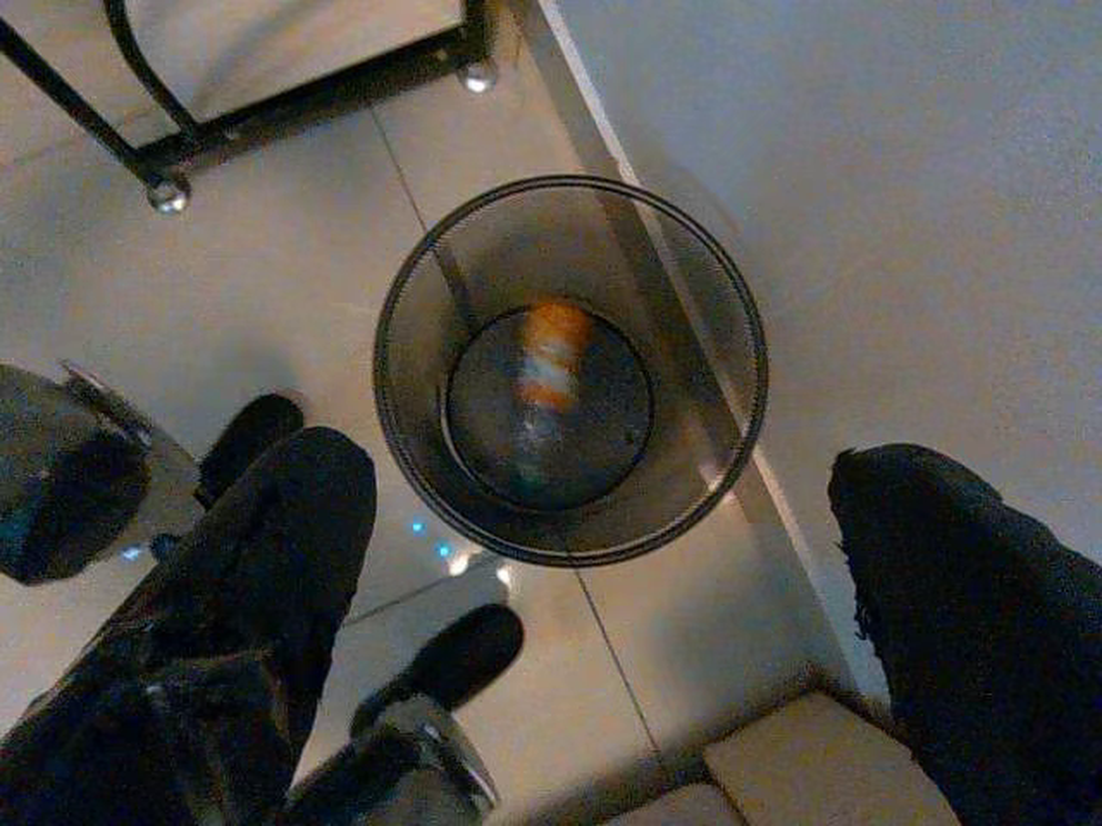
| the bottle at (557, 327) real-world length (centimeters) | 18 |
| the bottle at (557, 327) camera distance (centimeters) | 66 |
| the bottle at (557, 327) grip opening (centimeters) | 5 |
